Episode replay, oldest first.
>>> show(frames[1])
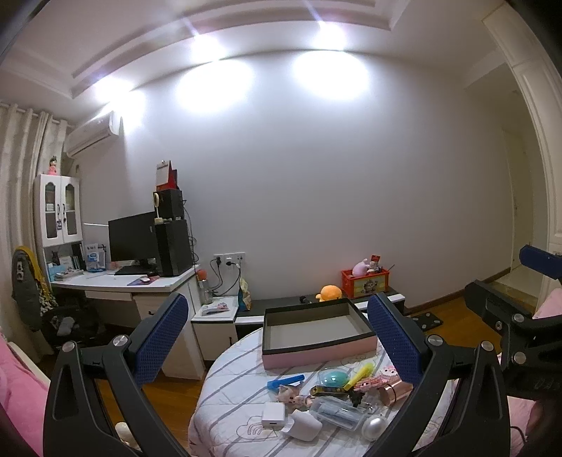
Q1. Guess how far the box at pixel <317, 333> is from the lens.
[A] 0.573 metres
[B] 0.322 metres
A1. [A] 0.573 metres

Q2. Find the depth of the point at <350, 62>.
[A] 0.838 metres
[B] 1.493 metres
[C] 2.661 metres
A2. [B] 1.493 metres

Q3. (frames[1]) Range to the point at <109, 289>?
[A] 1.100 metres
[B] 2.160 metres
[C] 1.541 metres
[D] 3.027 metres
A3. [A] 1.100 metres

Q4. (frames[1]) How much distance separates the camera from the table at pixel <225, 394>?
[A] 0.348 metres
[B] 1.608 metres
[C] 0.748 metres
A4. [A] 0.348 metres

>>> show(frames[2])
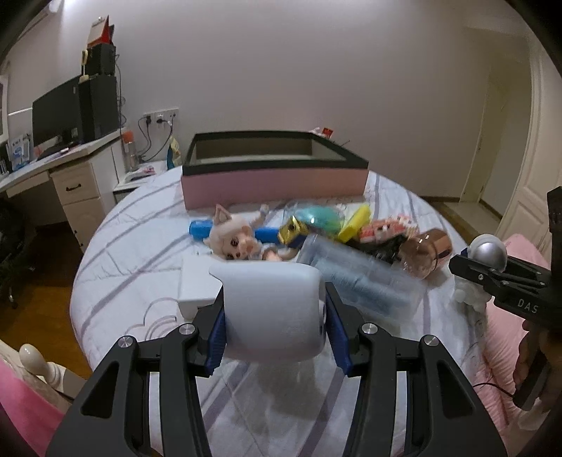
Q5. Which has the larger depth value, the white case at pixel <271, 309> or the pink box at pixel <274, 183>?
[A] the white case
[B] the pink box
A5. [B] the pink box

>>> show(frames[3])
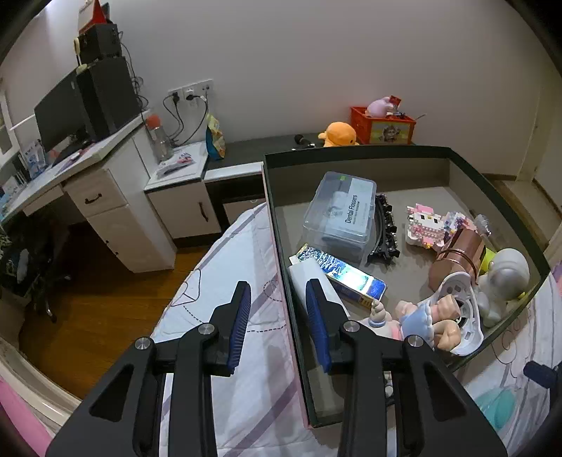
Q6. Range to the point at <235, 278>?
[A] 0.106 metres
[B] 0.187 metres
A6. [B] 0.187 metres

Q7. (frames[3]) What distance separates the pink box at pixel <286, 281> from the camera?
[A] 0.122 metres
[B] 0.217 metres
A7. [A] 0.122 metres

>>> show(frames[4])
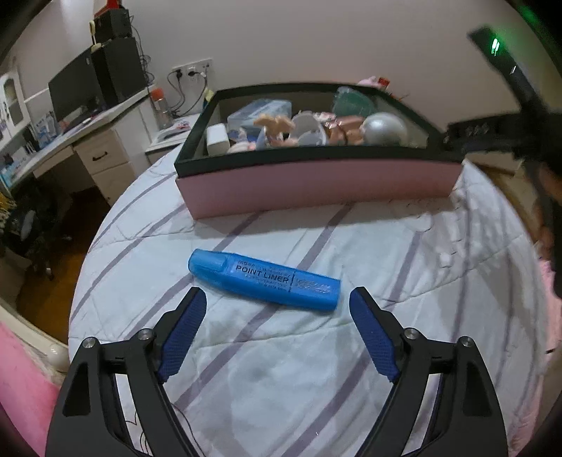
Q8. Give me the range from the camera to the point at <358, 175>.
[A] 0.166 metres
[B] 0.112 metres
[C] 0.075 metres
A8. [A] 0.166 metres

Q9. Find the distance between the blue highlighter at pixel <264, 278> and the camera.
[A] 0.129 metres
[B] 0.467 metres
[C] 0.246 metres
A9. [A] 0.129 metres

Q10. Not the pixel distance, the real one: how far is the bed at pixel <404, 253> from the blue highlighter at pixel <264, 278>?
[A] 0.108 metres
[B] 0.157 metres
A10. [A] 0.108 metres

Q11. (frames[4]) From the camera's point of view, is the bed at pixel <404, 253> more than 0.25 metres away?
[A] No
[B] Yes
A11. [A] No

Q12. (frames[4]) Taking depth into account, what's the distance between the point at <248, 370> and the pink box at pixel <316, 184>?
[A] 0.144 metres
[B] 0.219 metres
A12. [A] 0.144 metres

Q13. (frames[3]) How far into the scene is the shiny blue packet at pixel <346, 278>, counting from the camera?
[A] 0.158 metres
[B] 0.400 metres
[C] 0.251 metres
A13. [A] 0.158 metres

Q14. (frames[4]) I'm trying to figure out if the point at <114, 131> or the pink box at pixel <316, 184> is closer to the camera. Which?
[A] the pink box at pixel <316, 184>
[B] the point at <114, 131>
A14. [A] the pink box at pixel <316, 184>

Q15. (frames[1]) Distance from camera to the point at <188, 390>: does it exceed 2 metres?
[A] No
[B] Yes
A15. [A] No

